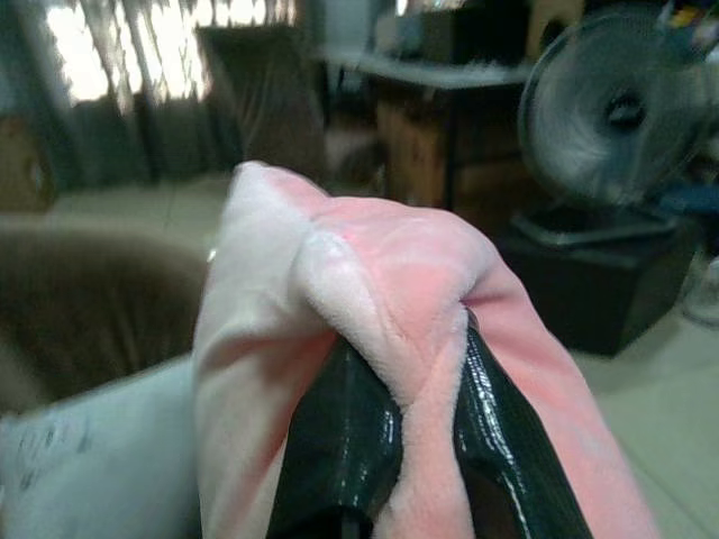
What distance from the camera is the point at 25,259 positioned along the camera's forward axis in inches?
23.75

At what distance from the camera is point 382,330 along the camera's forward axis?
0.214 feet

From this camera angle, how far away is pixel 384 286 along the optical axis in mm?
71

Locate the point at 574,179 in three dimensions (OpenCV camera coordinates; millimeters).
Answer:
(519, -221, 1119)

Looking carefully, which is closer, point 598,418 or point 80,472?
point 598,418

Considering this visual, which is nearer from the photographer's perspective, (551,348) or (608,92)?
(551,348)

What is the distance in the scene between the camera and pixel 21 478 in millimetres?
440

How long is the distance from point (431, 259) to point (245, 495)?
74mm

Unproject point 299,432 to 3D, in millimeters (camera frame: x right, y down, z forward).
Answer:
(-8, 22, 61)

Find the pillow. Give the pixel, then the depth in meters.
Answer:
(371, 292), 0.070 meters

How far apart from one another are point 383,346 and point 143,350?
2.277 ft

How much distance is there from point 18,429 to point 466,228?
0.574m

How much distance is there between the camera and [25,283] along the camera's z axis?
1.947 ft

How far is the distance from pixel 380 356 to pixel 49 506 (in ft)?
1.613

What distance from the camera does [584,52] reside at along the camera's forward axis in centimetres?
105.1

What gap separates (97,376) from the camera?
0.631 m

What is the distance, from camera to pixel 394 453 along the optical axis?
0.192 ft

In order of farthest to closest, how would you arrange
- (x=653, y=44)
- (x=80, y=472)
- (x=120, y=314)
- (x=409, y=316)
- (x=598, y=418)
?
(x=653, y=44) > (x=120, y=314) > (x=80, y=472) > (x=598, y=418) > (x=409, y=316)
